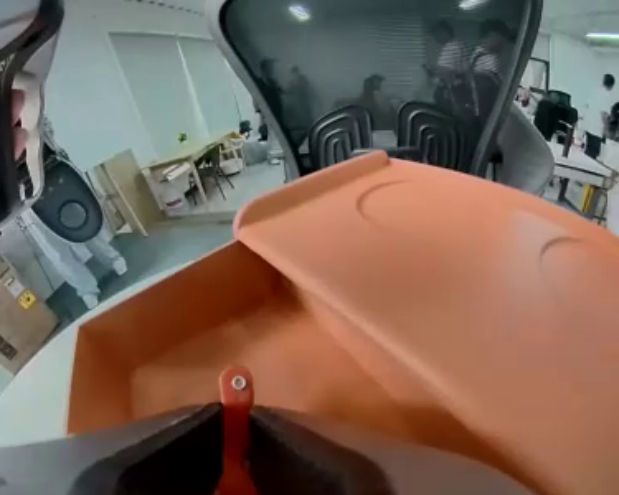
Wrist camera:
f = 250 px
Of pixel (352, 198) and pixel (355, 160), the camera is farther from pixel (355, 160).
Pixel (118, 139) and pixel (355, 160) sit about 316.1 centimetres from each other.
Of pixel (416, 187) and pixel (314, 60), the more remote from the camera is pixel (314, 60).
